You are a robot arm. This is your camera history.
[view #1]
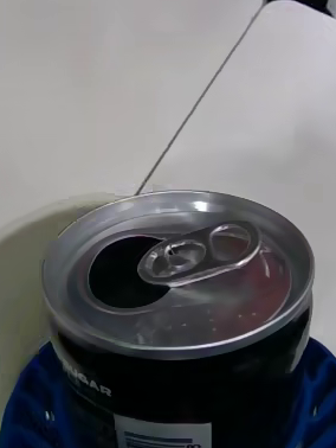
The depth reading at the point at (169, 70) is 56.7 cm.
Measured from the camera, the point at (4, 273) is 28.5 cm away.
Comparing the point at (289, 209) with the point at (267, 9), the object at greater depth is the point at (267, 9).
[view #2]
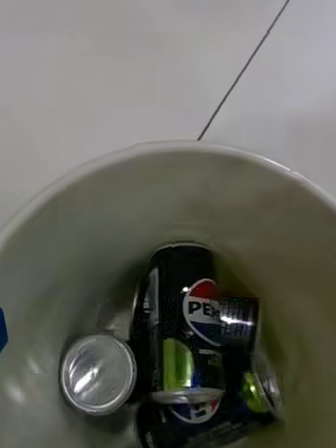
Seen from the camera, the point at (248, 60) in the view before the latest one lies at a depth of 57.1 cm.
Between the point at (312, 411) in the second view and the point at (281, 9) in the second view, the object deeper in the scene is the point at (281, 9) in the second view.
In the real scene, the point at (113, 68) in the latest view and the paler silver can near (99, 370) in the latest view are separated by 34.1 cm, point to point.
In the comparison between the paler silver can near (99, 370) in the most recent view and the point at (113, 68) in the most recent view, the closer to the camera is the paler silver can near (99, 370) in the most recent view.
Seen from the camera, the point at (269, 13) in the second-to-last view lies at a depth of 59.5 cm.
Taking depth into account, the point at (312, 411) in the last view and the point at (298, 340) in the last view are 4.2 cm apart.
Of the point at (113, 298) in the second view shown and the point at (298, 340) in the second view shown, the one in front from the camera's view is the point at (298, 340) in the second view shown.
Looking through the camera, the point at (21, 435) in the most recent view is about 24.7 cm away.
